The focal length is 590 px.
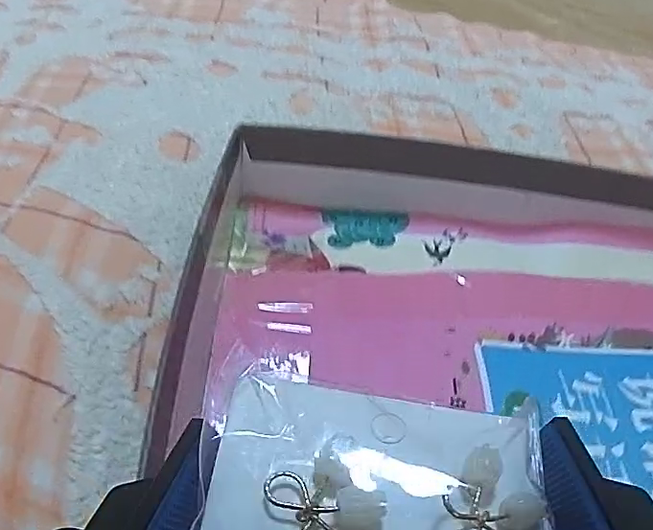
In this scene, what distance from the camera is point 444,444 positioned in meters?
0.105

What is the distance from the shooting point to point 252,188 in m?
0.254

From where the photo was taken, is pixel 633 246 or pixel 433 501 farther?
pixel 633 246

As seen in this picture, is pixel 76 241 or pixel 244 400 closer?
pixel 244 400

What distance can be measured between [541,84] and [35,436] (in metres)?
0.367

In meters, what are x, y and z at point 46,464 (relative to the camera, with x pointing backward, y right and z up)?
(-0.160, -0.087, -0.060)

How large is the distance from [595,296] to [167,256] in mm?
182

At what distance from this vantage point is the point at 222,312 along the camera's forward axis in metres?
0.213

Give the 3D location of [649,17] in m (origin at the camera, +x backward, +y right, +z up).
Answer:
(-0.658, 0.426, 0.339)

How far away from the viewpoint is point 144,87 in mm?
323

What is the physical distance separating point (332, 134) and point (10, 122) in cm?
18.5

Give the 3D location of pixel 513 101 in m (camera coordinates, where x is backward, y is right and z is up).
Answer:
(-0.356, 0.118, 0.106)

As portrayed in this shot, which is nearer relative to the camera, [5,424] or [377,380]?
[5,424]

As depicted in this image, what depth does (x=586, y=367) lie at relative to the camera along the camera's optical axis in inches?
8.22

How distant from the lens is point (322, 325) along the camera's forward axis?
21.4cm

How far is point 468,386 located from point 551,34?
16.73 inches

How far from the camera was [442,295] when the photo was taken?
23.0 cm

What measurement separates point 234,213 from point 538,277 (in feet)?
0.431

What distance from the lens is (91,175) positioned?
0.851ft

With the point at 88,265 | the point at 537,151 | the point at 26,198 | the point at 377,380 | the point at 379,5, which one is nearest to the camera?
the point at 377,380

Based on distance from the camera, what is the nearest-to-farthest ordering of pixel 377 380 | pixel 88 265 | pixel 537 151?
pixel 377 380 → pixel 88 265 → pixel 537 151

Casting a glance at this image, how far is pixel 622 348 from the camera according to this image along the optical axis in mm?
218

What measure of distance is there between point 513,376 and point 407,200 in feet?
0.307
